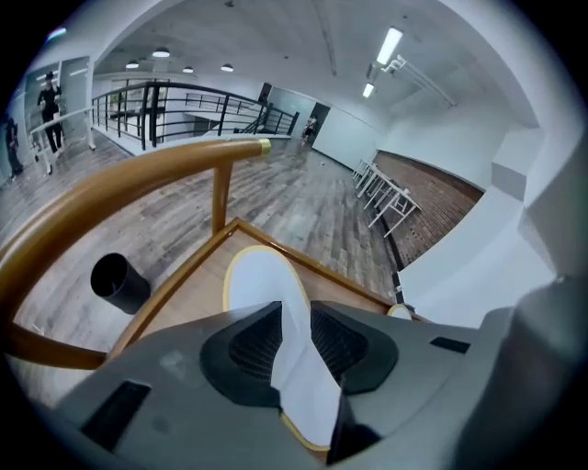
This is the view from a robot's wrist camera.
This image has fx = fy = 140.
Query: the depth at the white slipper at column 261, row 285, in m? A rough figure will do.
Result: I'd say 0.14 m.
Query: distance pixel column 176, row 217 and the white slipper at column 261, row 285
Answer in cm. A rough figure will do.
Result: Somewhere around 118 cm.
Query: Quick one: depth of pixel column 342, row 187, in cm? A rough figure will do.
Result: I'd estimate 309 cm.
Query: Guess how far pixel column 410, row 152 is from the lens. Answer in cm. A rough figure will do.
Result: Roughly 227 cm.
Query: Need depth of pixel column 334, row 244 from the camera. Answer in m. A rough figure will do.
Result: About 1.44 m from the camera.
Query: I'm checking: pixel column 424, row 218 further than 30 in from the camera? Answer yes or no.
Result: Yes.
